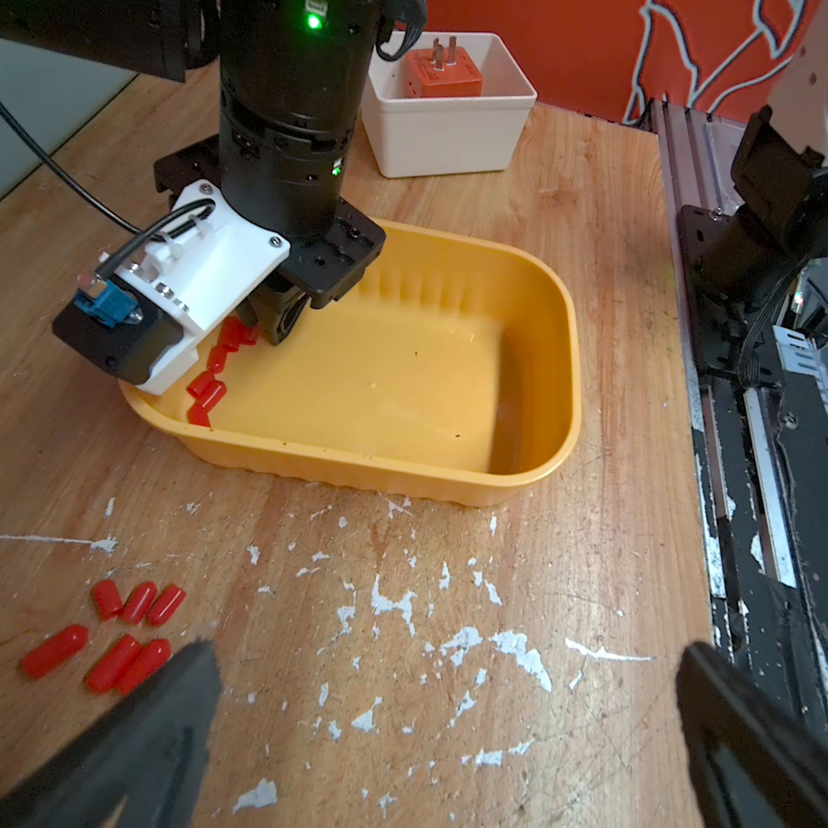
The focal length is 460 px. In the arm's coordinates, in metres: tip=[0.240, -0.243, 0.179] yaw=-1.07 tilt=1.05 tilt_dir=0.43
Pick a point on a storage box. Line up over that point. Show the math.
Storage box: at (430, 136)
Spot straight below the gripper: (398, 699)
Offset right in the image ≈ 0.006 m
Offset up in the image ≈ 0.401 m
Image right, in the arm's axes = (cos(yaw), sin(yaw)) = (cos(-1.07), sin(-1.07)) = (0.480, -0.877)
Image up, in the arm's axes = (-sin(yaw), cos(yaw)) = (0.877, 0.480)
Move = offset right × image right + offset up × image up = 0.006 × (0.480, -0.877) + 0.401 × (0.877, 0.480) = (0.355, 0.187) m
Goal = tip + move = (0.240, -0.243) + (0.355, 0.187) = (0.595, -0.056) m
Distance to move = √(0.355² + 0.187²) = 0.401 m
Lined up to begin with (within 0.02 m)? 0.401 ≥ 0.02, so no
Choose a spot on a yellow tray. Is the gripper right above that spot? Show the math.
Yellow tray: at (417, 392)
Spot straight below the gripper: (398, 699)
Offset right in the image ≈ 0.004 m
Offset up in the image ≈ 0.172 m
Image right, in the arm's axes = (cos(yaw), sin(yaw)) = (cos(-1.07), sin(-1.07)) = (0.480, -0.877)
Image up, in the arm's axes = (-sin(yaw), cos(yaw)) = (0.877, 0.480)
Move = offset right × image right + offset up × image up = 0.004 × (0.480, -0.877) + 0.172 × (0.877, 0.480) = (0.153, 0.079) m
Goal = tip + move = (0.240, -0.243) + (0.153, 0.079) = (0.393, -0.164) m
Distance to move = √(0.153² + 0.079²) = 0.172 m
Lined up (within 0.02 m)? 0.172 ≥ 0.02, so no
